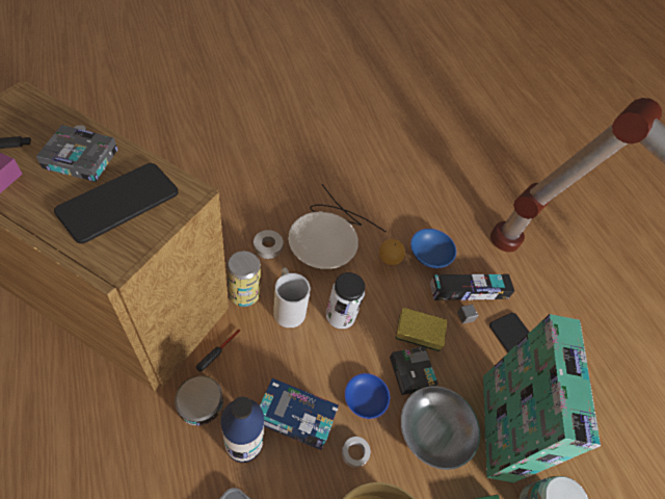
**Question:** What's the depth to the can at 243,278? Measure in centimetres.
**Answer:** about 96.4 cm

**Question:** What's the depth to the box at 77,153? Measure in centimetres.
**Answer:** about 72.4 cm

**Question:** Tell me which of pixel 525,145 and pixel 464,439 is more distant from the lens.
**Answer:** pixel 525,145

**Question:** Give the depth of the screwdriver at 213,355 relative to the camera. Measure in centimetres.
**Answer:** about 97.5 cm

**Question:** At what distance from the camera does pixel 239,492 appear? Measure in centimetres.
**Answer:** about 84.5 cm

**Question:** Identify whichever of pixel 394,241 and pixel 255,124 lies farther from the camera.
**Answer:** pixel 255,124

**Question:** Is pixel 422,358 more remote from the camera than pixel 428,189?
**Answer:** no

